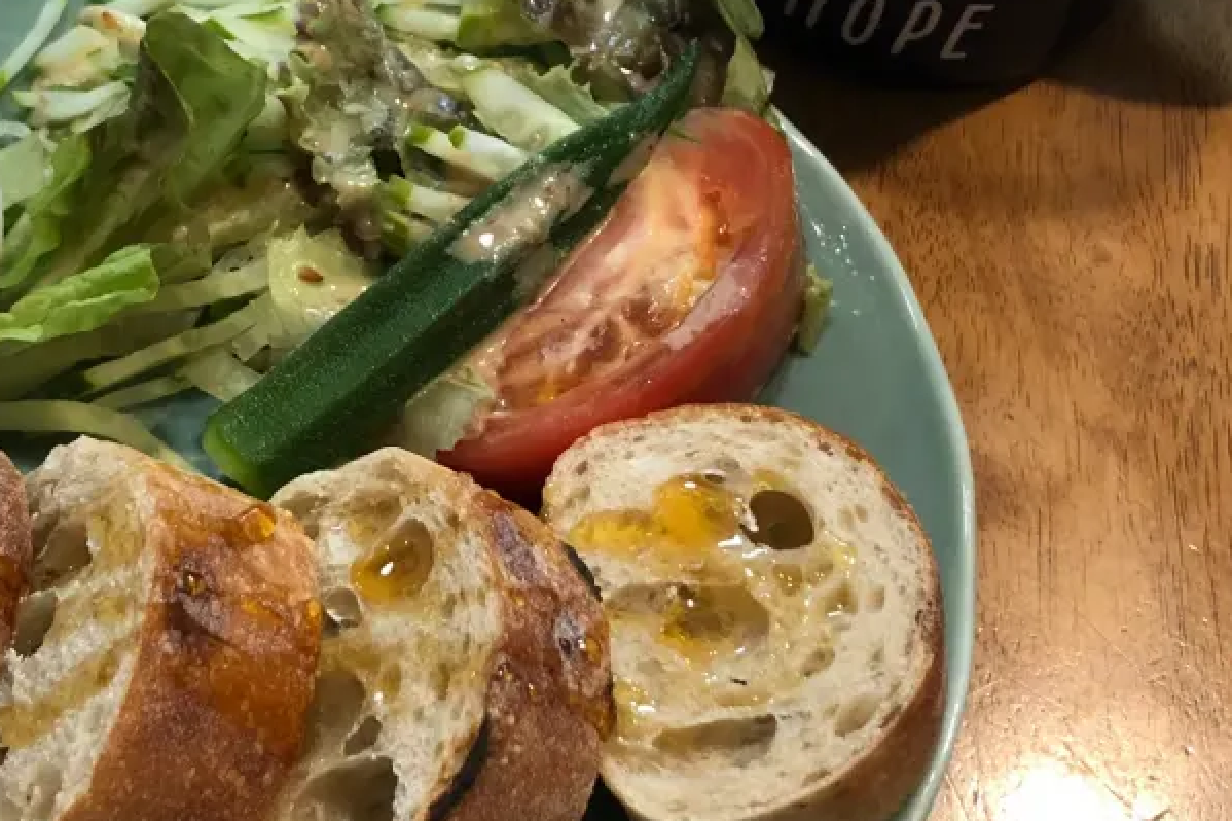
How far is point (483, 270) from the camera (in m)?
0.378
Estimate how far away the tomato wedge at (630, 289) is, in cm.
37.9
